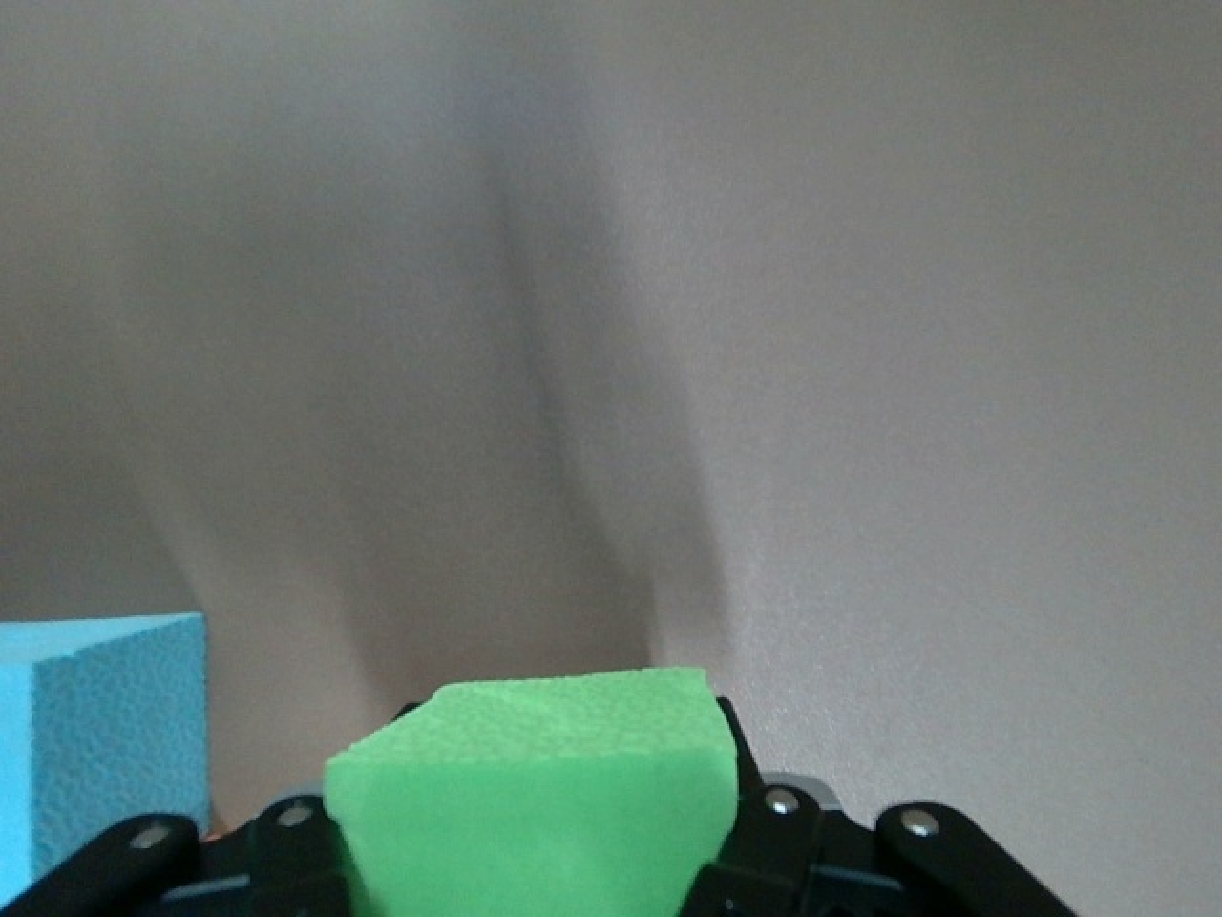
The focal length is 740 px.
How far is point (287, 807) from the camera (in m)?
0.114
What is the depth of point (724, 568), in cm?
19.9
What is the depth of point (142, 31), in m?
0.206
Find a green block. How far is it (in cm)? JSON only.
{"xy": [541, 797], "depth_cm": 10.1}
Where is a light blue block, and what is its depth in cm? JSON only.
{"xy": [104, 698], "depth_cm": 16.1}
